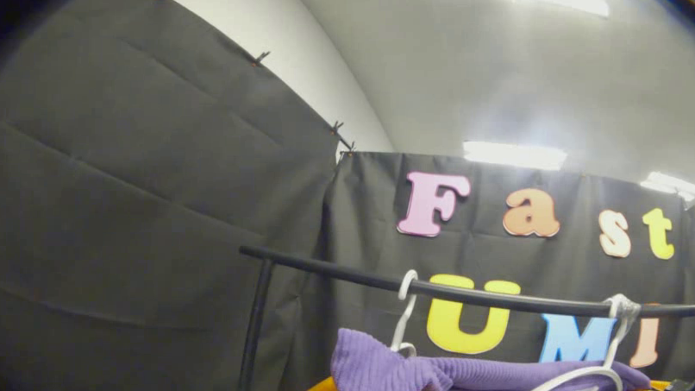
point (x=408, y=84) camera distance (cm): 251.2
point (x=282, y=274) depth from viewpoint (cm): 97.9
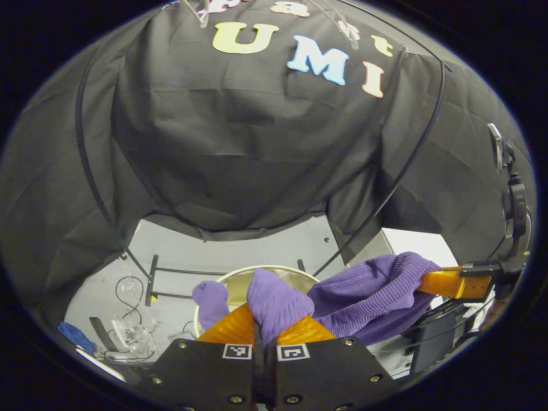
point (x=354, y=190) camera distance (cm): 113.1
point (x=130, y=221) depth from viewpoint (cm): 76.7
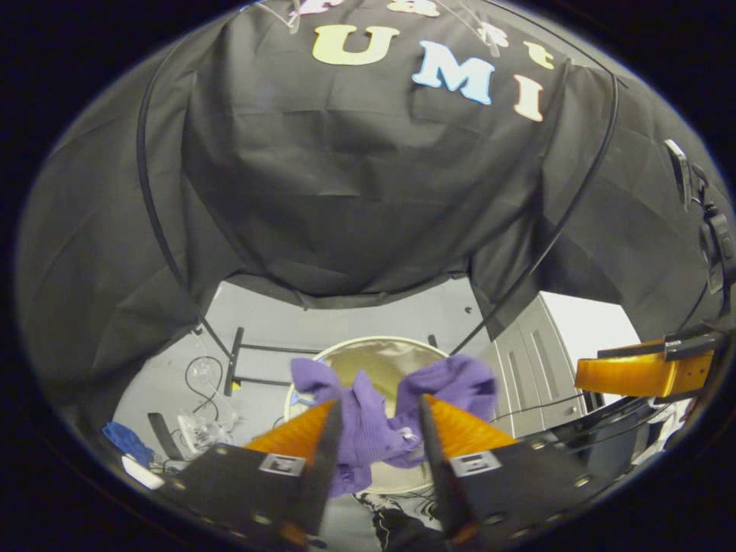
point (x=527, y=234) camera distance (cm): 99.1
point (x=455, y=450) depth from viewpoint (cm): 7.5
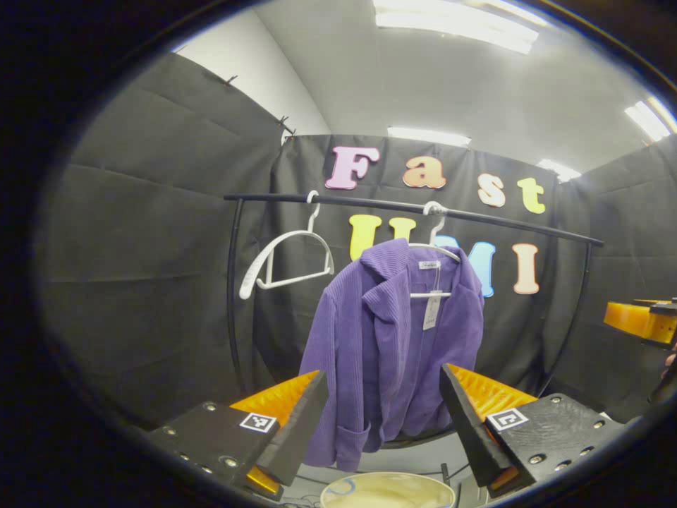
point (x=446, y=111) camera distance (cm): 211.7
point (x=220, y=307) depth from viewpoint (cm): 94.3
